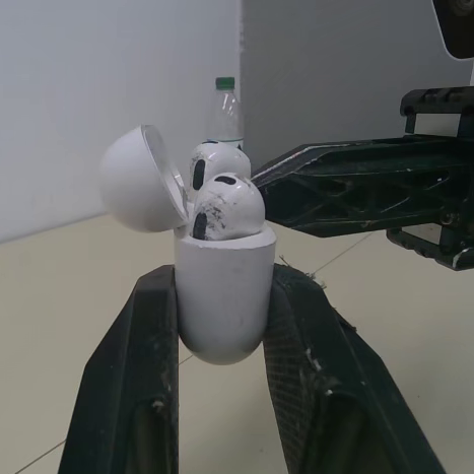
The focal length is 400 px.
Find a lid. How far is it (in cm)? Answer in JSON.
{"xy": [141, 183], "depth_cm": 7.4}
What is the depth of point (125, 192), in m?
0.076
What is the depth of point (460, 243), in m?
0.115
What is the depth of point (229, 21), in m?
0.875
